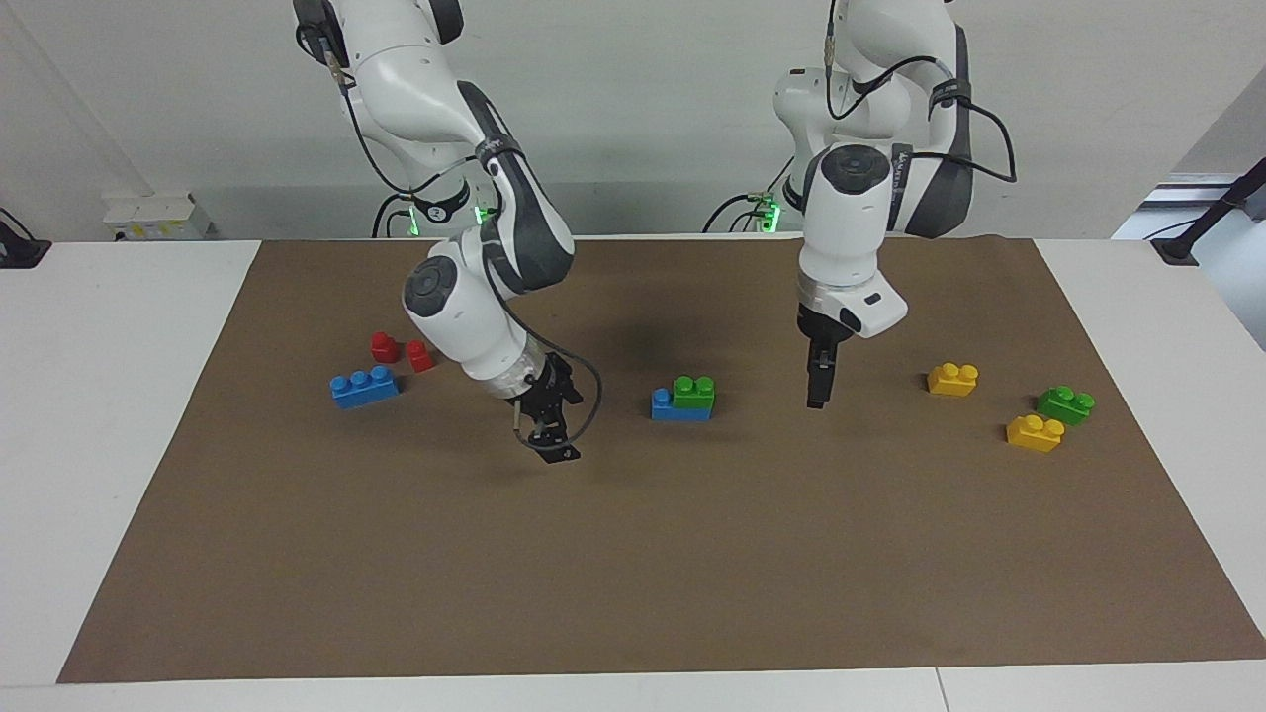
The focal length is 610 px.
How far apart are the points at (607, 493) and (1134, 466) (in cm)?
84.5
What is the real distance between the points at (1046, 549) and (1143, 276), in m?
0.698
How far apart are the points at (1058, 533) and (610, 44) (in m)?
1.422
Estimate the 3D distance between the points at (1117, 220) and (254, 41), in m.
2.733
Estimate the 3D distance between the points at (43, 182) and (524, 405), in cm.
198.8
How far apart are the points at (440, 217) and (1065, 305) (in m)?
1.263
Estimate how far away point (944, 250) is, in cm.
124.3
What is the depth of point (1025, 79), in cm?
168.5
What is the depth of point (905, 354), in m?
1.080
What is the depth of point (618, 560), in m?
0.868
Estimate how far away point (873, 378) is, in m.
1.050
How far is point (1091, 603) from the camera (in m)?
0.844
